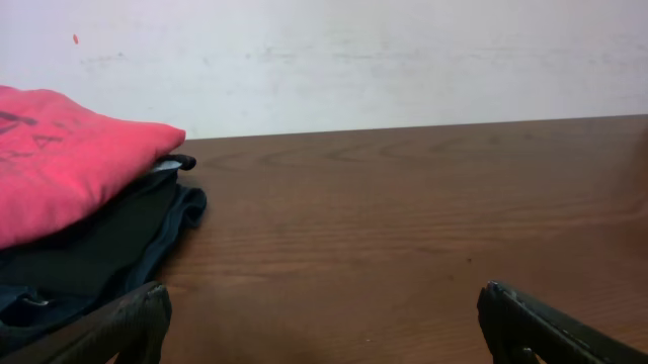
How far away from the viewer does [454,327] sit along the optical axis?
284 mm

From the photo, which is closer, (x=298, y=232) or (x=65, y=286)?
(x=65, y=286)

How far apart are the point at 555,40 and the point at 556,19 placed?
4.2 centimetres

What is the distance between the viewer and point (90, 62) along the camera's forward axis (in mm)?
480

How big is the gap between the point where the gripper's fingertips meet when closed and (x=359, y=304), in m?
0.22

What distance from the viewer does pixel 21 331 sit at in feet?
0.66

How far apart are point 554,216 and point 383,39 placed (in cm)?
39.1

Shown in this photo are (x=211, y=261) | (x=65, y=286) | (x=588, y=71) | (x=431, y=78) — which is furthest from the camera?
(x=588, y=71)

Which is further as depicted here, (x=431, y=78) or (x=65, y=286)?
(x=431, y=78)

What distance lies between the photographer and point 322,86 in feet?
1.95

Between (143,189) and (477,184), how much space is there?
44.6 cm

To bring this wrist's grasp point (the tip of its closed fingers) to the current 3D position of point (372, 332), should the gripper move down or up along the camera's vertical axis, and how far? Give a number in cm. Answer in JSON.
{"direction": "down", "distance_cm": 9.3}

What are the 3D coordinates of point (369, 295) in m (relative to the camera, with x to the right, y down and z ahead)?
(0.040, 0.107, 0.310)

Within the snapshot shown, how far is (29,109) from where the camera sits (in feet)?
0.91

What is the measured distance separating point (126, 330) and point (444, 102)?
70.5 centimetres

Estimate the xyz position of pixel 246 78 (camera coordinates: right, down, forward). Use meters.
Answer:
(-0.134, -0.175, 0.551)

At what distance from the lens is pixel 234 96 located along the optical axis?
562 millimetres

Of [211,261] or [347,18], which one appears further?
[347,18]

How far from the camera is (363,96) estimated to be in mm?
627

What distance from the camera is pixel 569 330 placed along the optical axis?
2.56 inches

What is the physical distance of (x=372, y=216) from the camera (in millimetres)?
415

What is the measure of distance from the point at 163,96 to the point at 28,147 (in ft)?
1.01

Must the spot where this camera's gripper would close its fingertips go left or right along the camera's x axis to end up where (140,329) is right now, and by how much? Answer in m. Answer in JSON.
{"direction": "left", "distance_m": 0.045}

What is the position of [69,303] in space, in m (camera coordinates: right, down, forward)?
(-0.176, 0.083, 0.223)

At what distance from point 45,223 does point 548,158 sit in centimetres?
70.3

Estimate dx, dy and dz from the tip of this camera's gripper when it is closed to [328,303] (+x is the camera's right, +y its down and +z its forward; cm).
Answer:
(0.3, 7.7, 20.5)

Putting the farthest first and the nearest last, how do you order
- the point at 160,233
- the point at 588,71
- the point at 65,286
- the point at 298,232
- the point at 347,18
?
the point at 588,71, the point at 347,18, the point at 298,232, the point at 160,233, the point at 65,286
